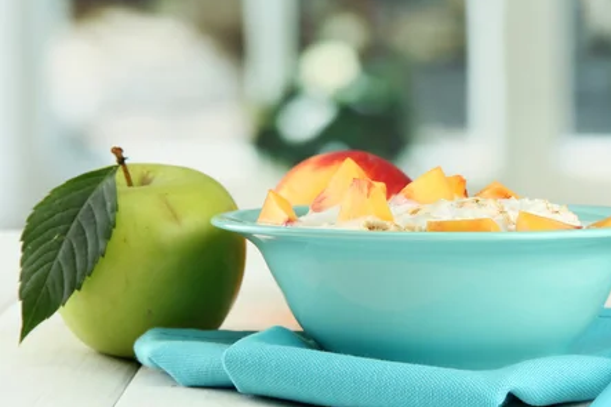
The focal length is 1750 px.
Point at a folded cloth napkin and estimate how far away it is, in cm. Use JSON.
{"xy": [488, 386], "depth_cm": 60.9}
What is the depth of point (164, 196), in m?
0.718
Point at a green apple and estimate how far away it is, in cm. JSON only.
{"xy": [160, 261], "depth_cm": 70.9}
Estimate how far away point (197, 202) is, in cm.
72.6
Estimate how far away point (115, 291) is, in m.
0.707
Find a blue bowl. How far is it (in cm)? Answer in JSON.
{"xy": [444, 289], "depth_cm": 64.8}
